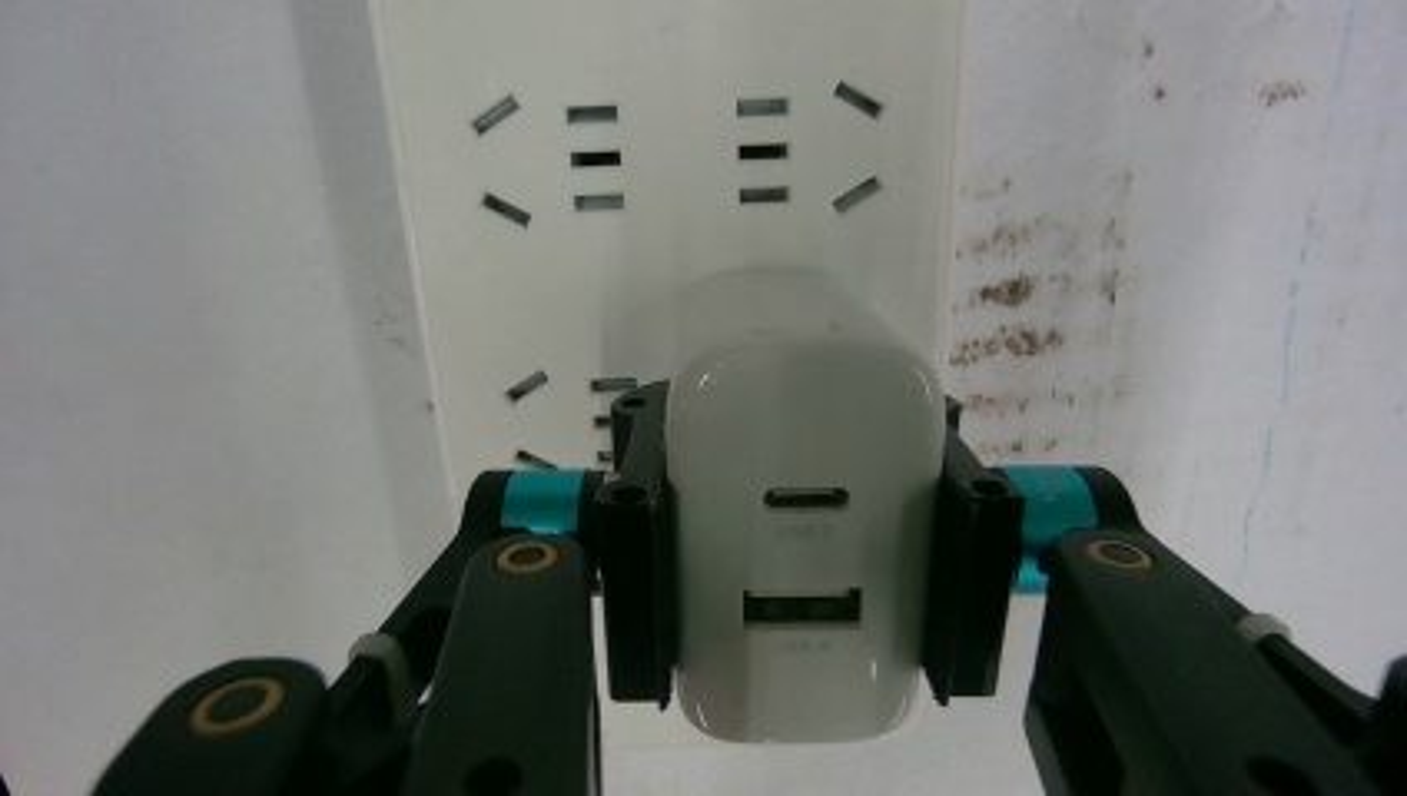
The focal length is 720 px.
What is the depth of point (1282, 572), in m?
0.167
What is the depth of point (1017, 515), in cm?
7.7
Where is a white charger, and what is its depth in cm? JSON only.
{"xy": [804, 422], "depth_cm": 8.0}
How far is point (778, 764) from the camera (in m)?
0.180
